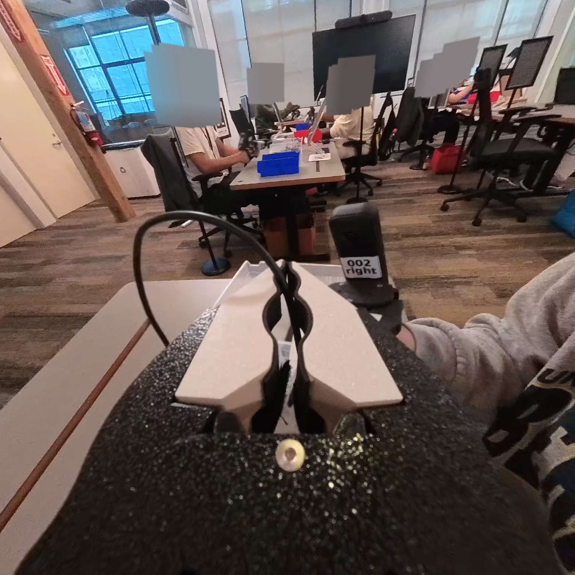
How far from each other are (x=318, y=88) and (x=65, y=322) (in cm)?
540.3

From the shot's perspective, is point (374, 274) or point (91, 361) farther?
point (91, 361)

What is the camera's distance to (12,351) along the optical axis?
1.563 metres

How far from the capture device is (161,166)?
1.806 metres

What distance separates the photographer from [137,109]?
4.079 m

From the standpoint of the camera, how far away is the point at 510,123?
2312mm

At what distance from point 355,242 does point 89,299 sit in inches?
93.18

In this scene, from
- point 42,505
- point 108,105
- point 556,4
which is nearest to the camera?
point 42,505

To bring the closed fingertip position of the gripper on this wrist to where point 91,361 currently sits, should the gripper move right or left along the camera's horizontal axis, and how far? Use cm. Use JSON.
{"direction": "left", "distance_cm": 40.9}

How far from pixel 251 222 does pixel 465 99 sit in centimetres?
347.4

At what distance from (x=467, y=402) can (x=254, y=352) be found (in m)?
0.342

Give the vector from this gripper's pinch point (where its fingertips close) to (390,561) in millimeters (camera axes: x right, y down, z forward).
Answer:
(16, 58, -114)

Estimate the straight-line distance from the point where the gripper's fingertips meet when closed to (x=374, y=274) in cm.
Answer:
13.5

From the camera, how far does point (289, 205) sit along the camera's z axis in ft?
5.624

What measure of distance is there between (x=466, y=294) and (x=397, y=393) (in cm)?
181.0

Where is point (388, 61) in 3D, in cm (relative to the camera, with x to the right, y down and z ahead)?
(177.4, -397.9, 424.8)

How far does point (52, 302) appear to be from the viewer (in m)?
1.952

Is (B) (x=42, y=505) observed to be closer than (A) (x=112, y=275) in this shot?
Yes

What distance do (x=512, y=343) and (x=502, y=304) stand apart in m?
1.455

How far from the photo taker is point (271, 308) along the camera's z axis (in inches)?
3.92

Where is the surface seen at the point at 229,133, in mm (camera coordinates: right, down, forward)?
(-567, -1502, 2347)

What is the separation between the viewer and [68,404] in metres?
0.433

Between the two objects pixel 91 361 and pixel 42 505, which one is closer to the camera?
pixel 42 505

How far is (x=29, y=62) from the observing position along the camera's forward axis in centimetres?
228.1

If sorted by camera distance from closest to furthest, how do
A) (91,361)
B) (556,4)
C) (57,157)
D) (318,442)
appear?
(318,442) < (91,361) < (57,157) < (556,4)

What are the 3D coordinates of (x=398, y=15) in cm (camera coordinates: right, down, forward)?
(217.0, -530.0, 470.5)

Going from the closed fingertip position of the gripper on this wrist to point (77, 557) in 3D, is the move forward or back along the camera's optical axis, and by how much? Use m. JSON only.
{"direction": "back", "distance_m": 0.114}
